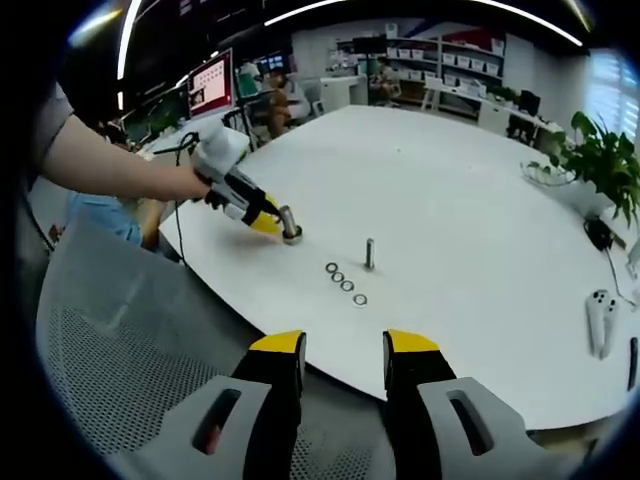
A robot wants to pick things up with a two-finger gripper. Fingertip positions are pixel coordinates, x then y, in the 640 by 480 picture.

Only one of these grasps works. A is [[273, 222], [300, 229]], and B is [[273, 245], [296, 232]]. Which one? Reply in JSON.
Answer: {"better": "A", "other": "misses"}

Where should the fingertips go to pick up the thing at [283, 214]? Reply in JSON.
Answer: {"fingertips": [[276, 225], [301, 222]]}

